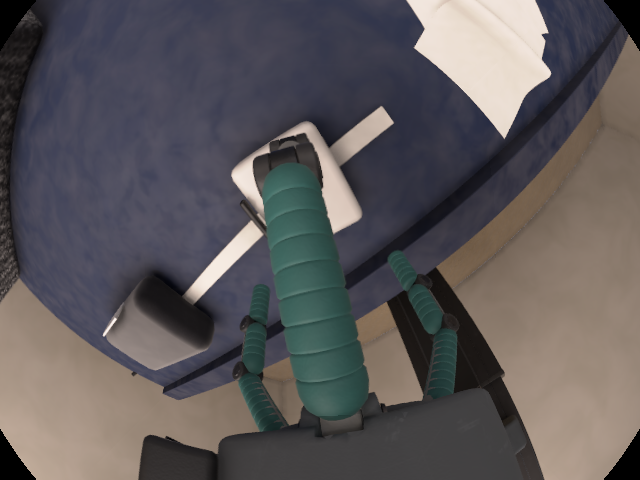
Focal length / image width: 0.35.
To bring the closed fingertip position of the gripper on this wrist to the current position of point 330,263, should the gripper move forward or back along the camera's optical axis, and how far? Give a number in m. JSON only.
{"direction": "back", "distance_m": 0.130}

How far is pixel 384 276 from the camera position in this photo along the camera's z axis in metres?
0.25

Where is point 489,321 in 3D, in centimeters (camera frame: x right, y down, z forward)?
(114.7, 55.2, 114.1)

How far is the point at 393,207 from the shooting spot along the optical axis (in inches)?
9.03

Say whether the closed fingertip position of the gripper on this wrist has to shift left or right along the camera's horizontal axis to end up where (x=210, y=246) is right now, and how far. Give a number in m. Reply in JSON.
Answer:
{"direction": "left", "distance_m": 0.122}

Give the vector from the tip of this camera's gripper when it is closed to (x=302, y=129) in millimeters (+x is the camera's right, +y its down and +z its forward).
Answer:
(-12, -83, -24)

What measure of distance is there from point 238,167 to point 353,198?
3.92 inches

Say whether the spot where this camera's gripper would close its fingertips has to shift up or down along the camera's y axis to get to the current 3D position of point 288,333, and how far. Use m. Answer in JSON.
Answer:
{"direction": "down", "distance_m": 0.018}

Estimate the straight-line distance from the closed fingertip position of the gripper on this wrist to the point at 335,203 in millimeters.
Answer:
36

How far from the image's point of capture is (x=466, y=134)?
0.618 feet

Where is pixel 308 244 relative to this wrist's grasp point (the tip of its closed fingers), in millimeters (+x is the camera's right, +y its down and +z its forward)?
(-2, 0, -131)

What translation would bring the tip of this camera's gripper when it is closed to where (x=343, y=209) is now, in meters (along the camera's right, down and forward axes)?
(0.021, -0.027, 0.015)

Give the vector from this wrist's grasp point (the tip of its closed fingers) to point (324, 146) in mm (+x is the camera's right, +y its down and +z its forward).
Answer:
(4, -73, -14)

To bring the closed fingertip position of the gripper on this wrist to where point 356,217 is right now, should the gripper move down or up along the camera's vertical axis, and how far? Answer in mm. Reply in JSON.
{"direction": "up", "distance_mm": 21}

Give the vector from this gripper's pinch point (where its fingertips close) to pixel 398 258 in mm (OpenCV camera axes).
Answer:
(67, 15, 4)

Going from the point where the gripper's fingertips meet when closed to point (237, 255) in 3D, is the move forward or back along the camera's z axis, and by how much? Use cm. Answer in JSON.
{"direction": "forward", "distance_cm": 6.0}

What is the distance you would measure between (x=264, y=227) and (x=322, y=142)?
0.08 metres

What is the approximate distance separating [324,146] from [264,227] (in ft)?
0.27

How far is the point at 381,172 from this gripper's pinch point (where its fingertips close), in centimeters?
9.5

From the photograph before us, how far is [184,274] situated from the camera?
24.7 centimetres
